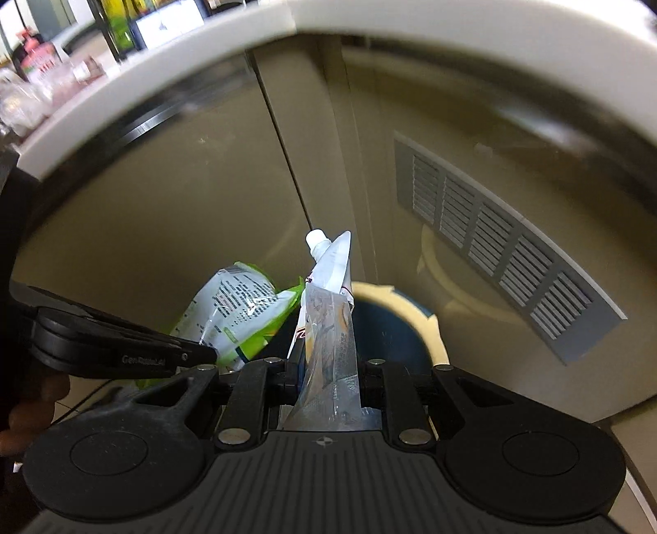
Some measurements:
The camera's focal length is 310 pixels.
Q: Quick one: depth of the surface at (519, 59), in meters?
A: Looks like 0.089 m.
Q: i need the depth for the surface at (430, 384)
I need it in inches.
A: Approximately 3.4 in.
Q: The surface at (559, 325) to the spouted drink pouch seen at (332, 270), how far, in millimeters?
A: Around 172 mm.
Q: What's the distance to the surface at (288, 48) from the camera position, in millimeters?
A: Close to 245 mm.
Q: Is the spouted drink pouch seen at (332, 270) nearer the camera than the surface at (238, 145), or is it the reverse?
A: The spouted drink pouch seen at (332, 270) is the nearer one.
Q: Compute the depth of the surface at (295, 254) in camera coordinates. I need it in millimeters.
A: Approximately 446 mm.
